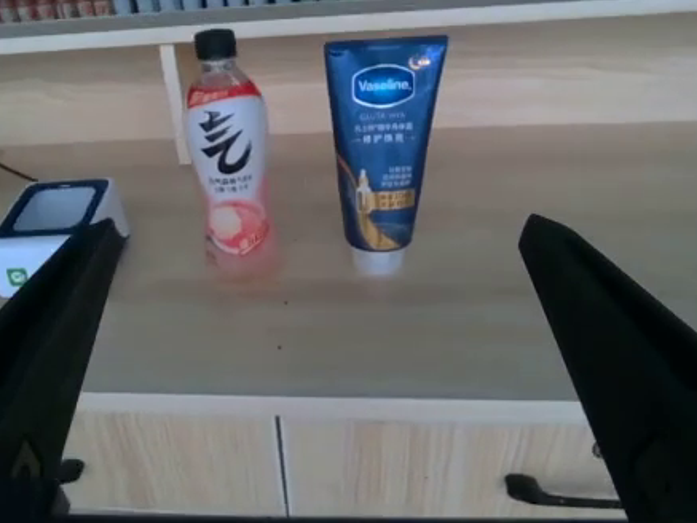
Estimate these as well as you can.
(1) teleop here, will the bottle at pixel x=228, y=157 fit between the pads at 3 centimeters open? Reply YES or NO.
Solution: NO
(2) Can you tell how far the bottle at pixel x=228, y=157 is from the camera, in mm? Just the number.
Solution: 375
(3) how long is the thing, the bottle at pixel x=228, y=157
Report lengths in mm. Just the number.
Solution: 167
